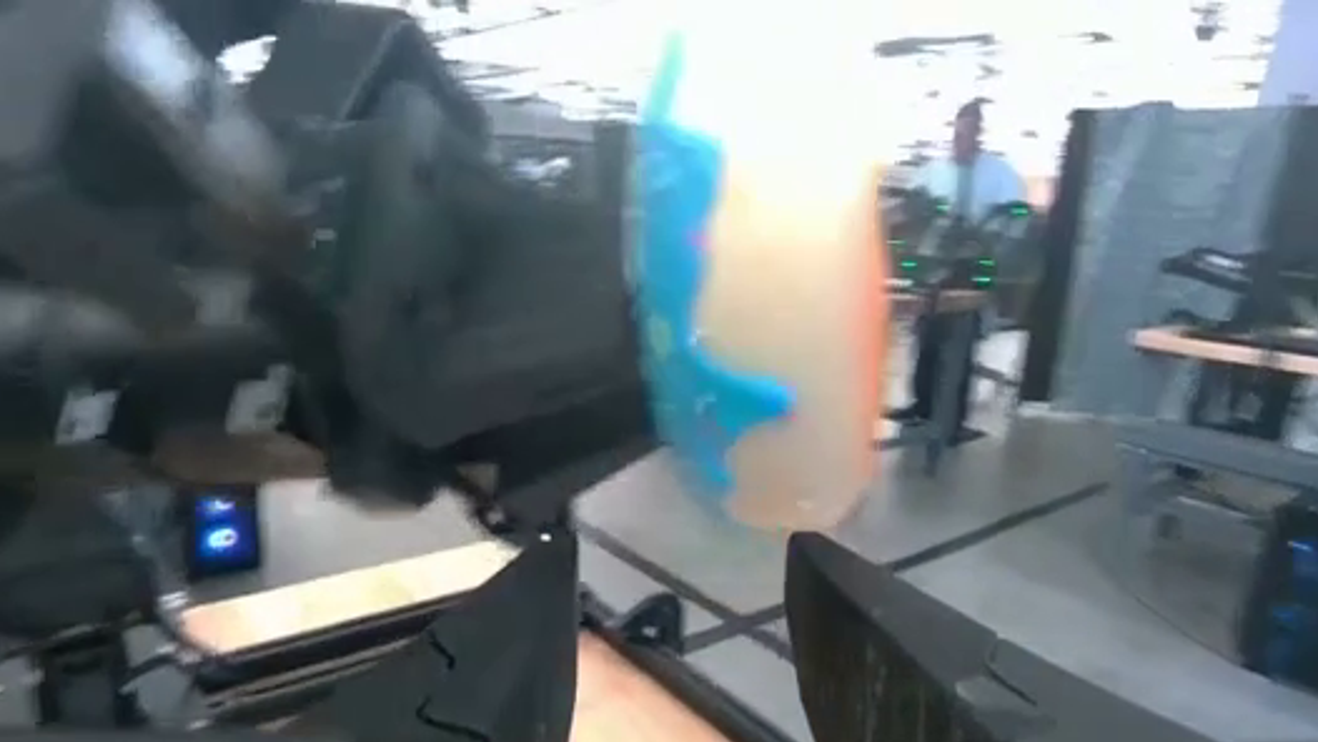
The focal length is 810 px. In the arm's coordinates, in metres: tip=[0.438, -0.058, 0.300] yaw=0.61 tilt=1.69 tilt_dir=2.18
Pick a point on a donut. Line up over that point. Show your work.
Donut: pixel (760, 299)
Spot straight below the gripper: (678, 590)
Error right in the image ≈ 0.006 m
Error up in the image ≈ -0.008 m, ignoring height (the point only appears above the landing spot because of the viewpoint)
Image right, in the arm's axes = (cos(yaw), sin(yaw)) = (cos(0.61), sin(0.61)) = (0.820, 0.573)
Image up, in the arm's axes = (-sin(yaw), cos(yaw)) = (-0.573, 0.820)
Move = error right × image right + error up × image up = 0.006 × (0.820, 0.573) + (-0.008) × (-0.573, 0.820) = (0.010, -0.003) m
New position = tip + move = (0.438, -0.058) + (0.010, -0.003) = (0.448, -0.061) m
Distance to move = √(0.010² + (-0.003)²) = 0.010 m
Lined up before the move (within 0.02 m)? 0.010 < 0.02, so yes
